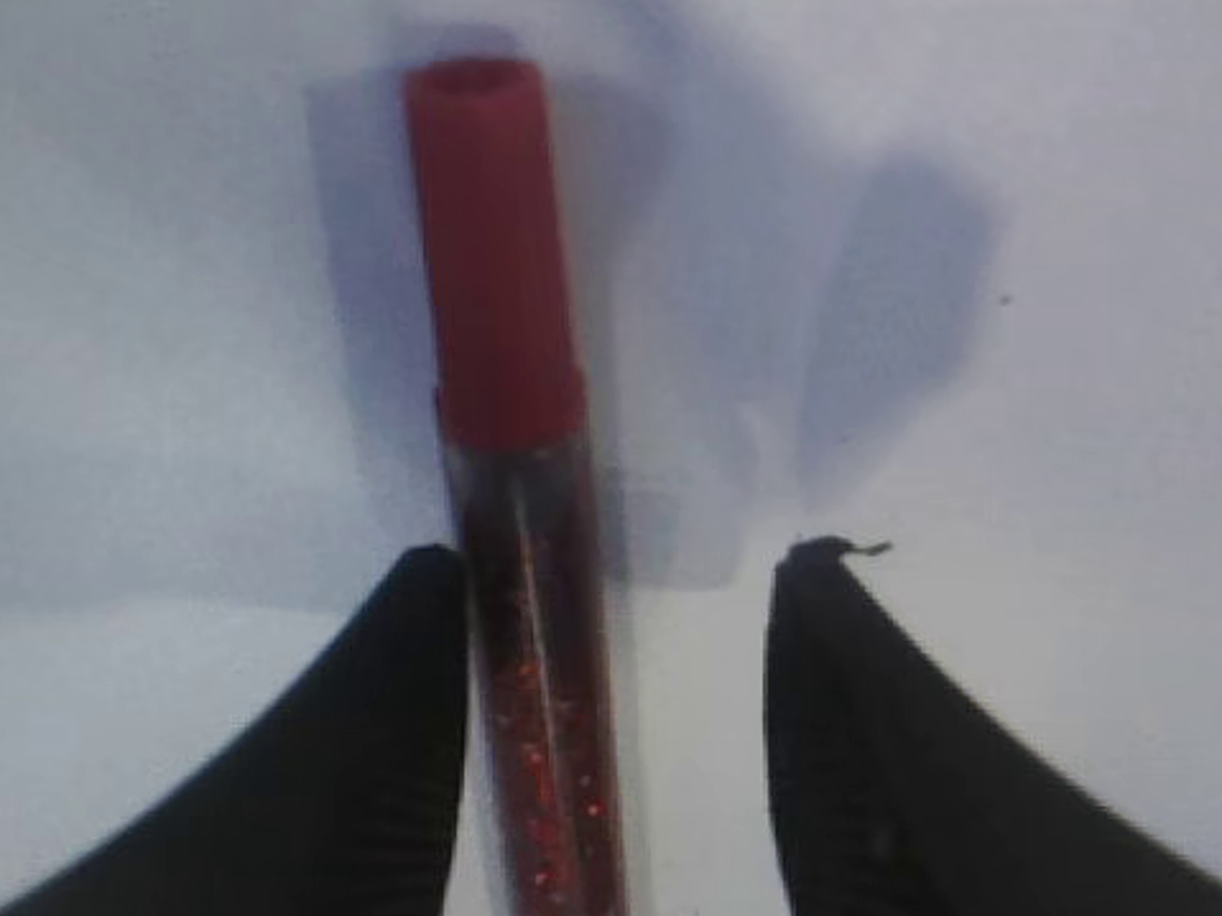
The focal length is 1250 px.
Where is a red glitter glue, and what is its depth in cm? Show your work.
Pixel: (508, 498)
Opposite edges: (454, 518), (593, 503)
Size in pixels = sqrt((593 - 454)^2 + (518 - 503)^2) = 140 px
True size: about 1.3 cm
Depth = focal length * true size / size in pixels = 1250 * 1.3 / 140 = 11.6 cm
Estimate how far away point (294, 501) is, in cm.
12.5
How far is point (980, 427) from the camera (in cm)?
12.8
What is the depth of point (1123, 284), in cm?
12.1
